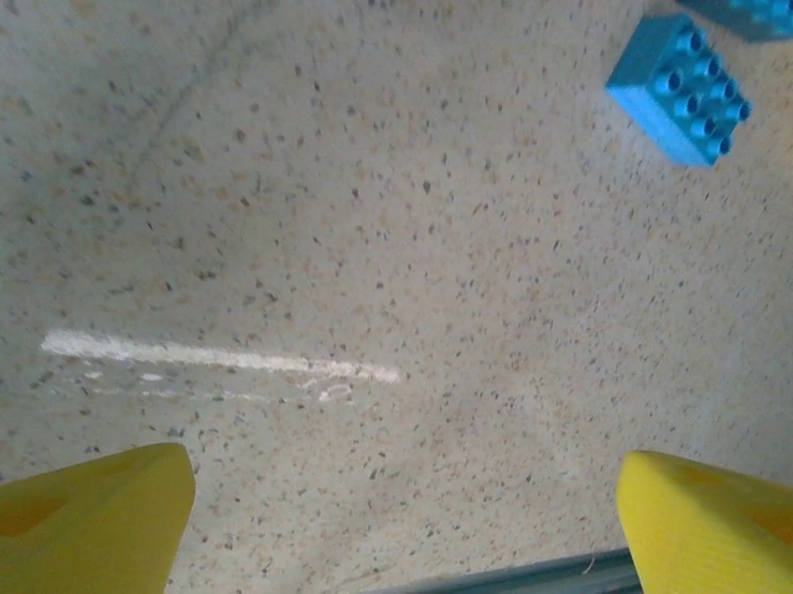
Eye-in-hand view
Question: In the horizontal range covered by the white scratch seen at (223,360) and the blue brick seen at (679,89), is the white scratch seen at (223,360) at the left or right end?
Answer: Left.

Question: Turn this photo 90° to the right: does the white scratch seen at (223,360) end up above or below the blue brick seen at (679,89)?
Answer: Above.

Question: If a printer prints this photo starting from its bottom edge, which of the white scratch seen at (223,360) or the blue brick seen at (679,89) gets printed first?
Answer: The white scratch.

